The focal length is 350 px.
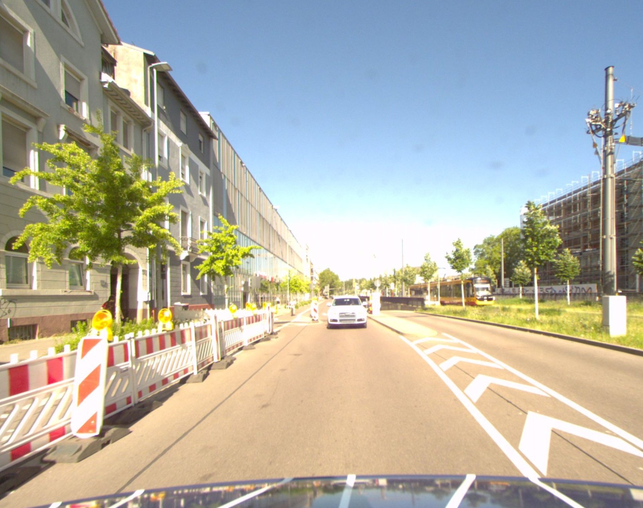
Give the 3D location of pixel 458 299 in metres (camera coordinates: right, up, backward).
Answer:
(16.54, -5.46, -40.62)

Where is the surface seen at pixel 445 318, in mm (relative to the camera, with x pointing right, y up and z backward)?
(8359, -4296, -22665)

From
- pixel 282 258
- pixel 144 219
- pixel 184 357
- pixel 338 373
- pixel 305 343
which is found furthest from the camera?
pixel 282 258

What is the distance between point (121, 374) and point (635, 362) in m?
9.83

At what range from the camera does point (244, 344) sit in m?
10.9

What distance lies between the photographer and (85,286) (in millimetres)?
15669

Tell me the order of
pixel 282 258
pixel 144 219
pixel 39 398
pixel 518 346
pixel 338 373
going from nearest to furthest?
pixel 39 398
pixel 338 373
pixel 518 346
pixel 144 219
pixel 282 258

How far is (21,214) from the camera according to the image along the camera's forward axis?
37.3 ft

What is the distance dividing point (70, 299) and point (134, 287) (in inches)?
202

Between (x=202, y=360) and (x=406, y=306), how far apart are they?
3728 centimetres

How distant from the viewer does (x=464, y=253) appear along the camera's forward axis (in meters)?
26.3

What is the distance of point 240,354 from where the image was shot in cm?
1077

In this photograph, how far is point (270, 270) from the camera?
58.1m

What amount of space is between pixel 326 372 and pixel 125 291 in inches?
632

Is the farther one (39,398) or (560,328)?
(560,328)

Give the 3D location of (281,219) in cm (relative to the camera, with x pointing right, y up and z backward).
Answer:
(-742, 646, -7172)

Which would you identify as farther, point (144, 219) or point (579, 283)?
point (579, 283)

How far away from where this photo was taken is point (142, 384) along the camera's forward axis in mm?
5255

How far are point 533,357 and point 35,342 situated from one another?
1579cm

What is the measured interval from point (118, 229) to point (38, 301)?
4937mm

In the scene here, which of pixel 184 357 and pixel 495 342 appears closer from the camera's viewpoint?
pixel 184 357

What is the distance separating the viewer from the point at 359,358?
9.03m

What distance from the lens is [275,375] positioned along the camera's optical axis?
753 centimetres
